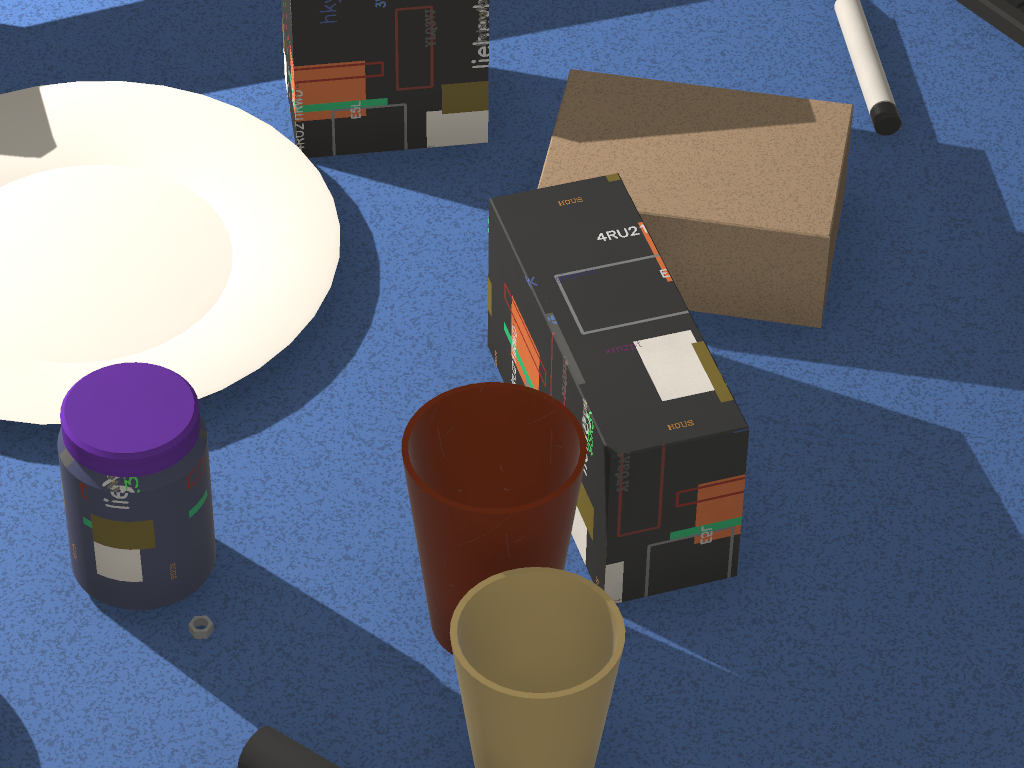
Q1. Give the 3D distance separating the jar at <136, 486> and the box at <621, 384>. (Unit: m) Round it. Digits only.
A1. 0.2

